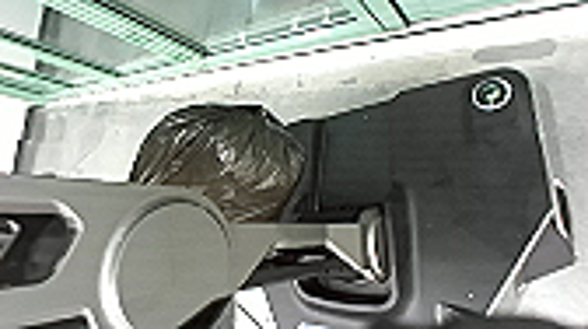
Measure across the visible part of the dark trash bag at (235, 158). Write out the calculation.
Actual size: about 21.3 cm
Opposite edges: (156, 127), (292, 181)
Size in pixels = sqrt((292 - 156)^2 + (181 - 127)^2) = 146 px
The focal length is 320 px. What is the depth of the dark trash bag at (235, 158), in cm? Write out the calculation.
Depth = focal length * actual size / size in pixels = 320 * 21.3 / 146 = 46.7 cm
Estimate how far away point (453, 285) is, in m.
0.488
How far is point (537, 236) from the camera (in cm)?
44.1
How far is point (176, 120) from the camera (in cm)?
45.3
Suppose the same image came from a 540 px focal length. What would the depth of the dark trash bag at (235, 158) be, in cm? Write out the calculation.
Depth = focal length * actual size / size in pixels = 540 * 21.3 / 146 = 78.8 cm
